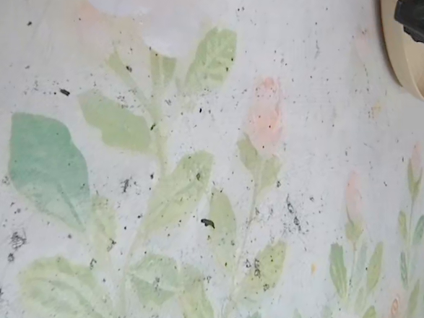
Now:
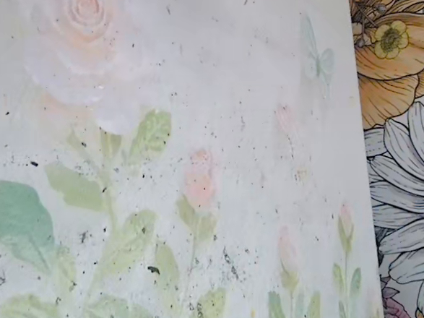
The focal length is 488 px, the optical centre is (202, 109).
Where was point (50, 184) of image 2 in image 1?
[85, 119]
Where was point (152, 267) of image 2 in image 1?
[206, 219]
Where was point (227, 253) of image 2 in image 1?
[291, 202]
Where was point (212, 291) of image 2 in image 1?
[271, 245]
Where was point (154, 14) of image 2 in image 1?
out of view
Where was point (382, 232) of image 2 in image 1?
out of view
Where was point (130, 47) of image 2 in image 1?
out of view
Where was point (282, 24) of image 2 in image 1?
out of view
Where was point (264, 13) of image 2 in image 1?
out of view
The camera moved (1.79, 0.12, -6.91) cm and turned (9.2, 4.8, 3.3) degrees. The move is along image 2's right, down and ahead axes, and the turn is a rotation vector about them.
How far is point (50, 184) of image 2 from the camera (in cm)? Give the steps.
Match in image 1: (85, 119)
Lens distortion: small, but non-square pixels can throw off triangulation
Estimated depth ≈ 26.9 cm
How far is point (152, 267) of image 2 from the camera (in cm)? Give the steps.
Match in image 1: (206, 219)
Lens distortion: small, but non-square pixels can throw off triangulation
Estimated depth ≈ 32.7 cm
